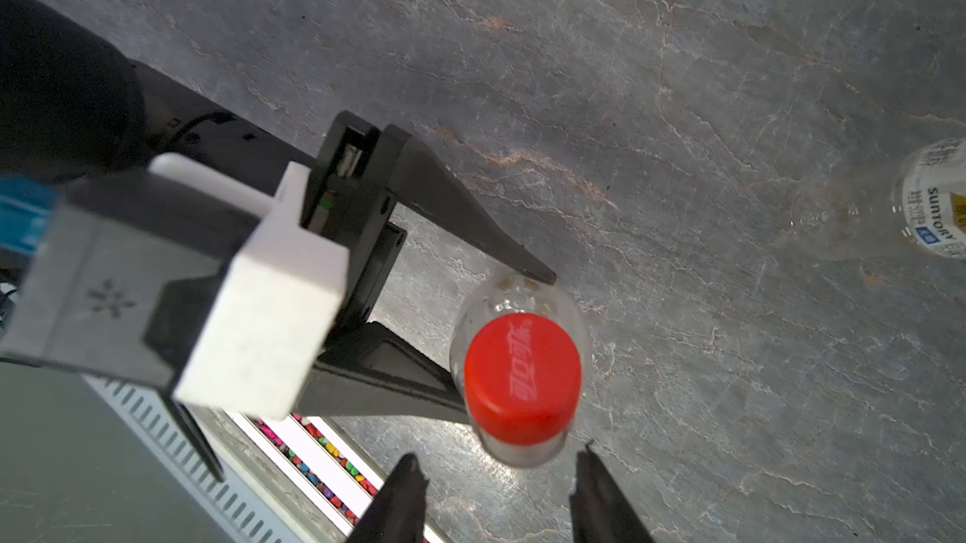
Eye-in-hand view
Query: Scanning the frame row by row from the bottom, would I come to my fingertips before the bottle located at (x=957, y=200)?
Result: yes
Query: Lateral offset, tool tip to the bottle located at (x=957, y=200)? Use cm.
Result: right 22.7
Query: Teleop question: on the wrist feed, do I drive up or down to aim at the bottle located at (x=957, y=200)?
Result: up
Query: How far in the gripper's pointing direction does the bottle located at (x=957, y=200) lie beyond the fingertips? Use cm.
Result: 12.3
